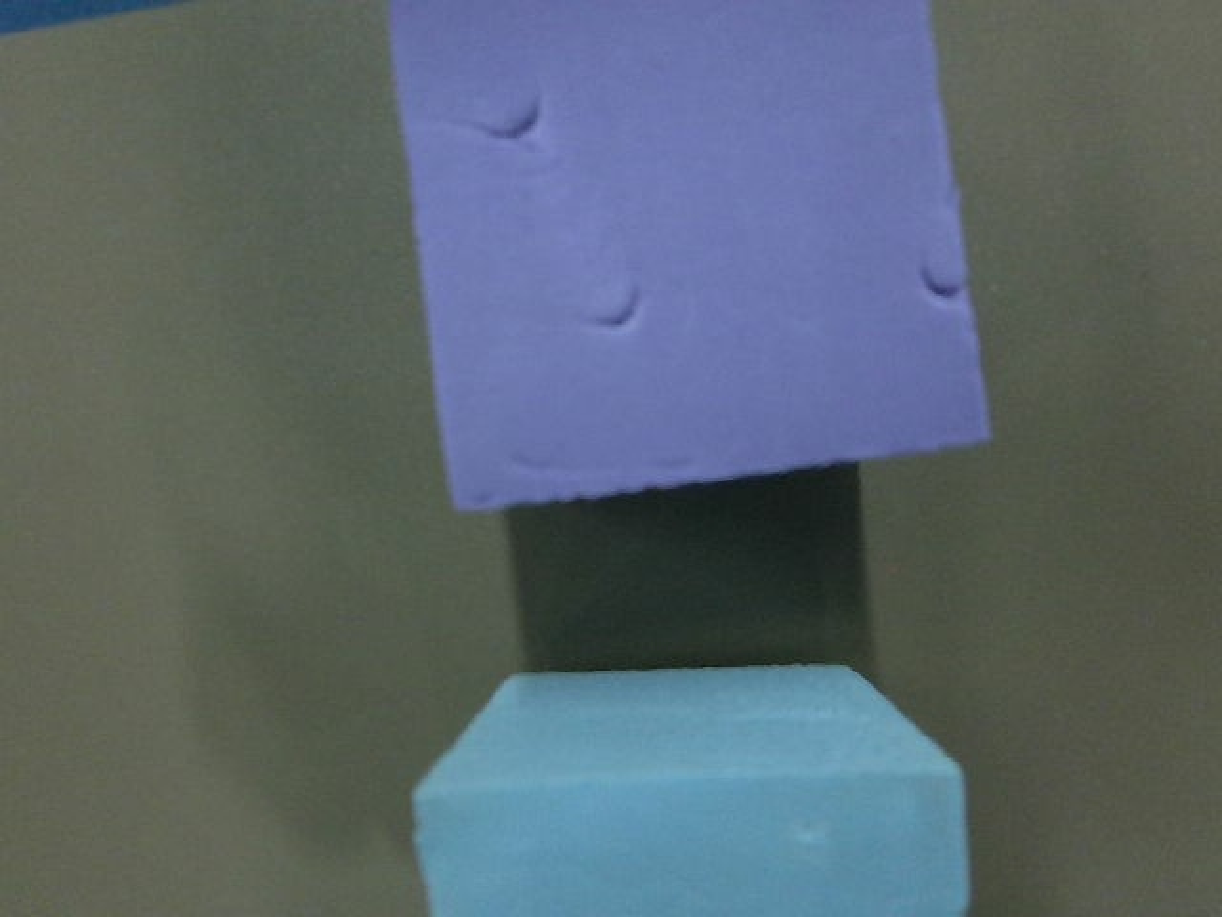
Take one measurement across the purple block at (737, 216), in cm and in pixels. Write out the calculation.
Actual size ≈ 6.0 cm
Edges: (421, 258), (955, 188)
Size in pixels = √((955 − 421)² + (258 − 188)²) = 539 px
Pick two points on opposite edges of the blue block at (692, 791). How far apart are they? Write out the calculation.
Actual size ≈ 6.0 cm
Edges: (417, 791), (963, 791)
Size in pixels = 963 − 417 = 546 px
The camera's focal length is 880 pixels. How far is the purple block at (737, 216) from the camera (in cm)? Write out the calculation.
Distance from the camera = focal length × actual size / size in pixels = 880 × 6.0 / 539 = 9.8 cm
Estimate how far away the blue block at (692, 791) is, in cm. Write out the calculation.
Distance from the camera = focal length × actual size / size in pixels = 880 × 6.0 / 546 = 9.7 cm
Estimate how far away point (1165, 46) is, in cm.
15.6
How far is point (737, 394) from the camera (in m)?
0.10
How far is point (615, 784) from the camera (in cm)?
9.6
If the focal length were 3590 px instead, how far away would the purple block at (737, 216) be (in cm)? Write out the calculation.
Distance from the camera = focal length × actual size / size in pixels = 3590 × 6.0 / 539 = 40.0 cm
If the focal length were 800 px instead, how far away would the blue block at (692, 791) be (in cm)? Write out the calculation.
Distance from the camera = focal length × actual size / size in pixels = 800 × 6.0 / 546 = 8.8 cm
